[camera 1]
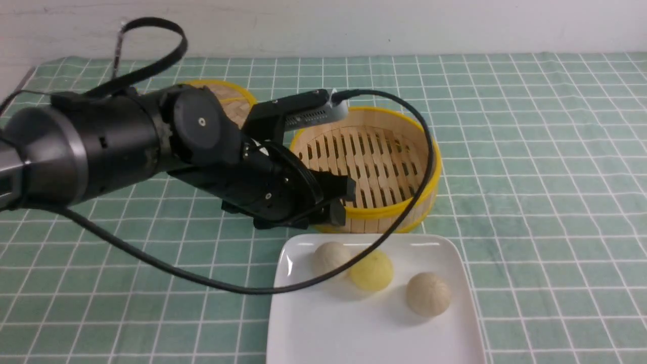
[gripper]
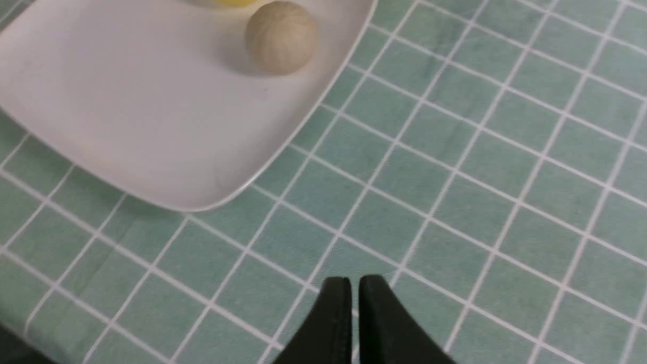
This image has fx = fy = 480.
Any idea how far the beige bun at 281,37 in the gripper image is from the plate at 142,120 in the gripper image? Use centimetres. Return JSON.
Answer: {"estimate_cm": 12.0}
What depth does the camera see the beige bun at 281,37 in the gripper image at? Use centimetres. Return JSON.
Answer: {"estimate_cm": 34.0}
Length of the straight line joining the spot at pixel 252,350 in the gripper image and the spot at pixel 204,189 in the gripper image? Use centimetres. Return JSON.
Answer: {"estimate_cm": 11.1}
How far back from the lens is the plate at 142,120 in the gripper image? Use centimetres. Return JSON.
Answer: {"estimate_cm": 36.0}
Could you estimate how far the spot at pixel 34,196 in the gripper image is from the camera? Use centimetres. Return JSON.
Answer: {"estimate_cm": 35.2}
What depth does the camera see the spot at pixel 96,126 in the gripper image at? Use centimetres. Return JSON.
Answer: {"estimate_cm": 36.0}
